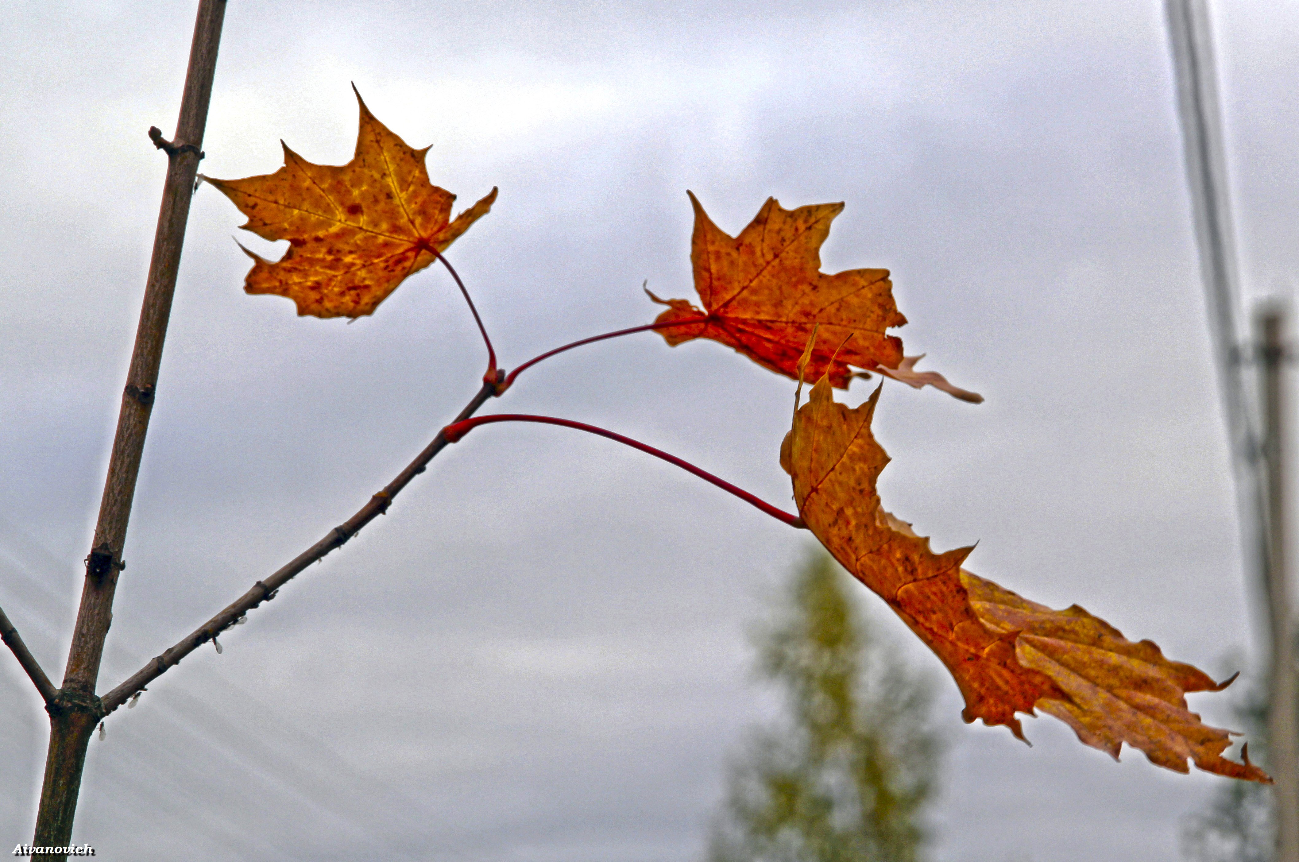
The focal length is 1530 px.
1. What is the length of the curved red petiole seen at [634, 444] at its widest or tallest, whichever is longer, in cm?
8.6
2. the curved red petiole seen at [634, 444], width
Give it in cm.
0.2
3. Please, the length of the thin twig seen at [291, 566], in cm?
11.7
